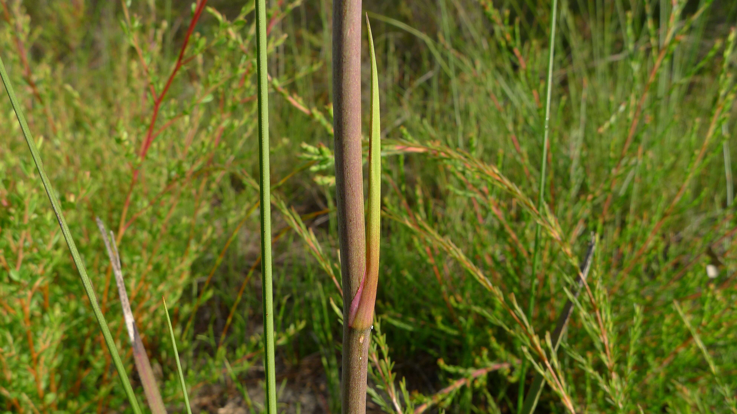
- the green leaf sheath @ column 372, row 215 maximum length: 8.5 cm
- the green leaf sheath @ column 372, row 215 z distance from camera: 16.4 cm
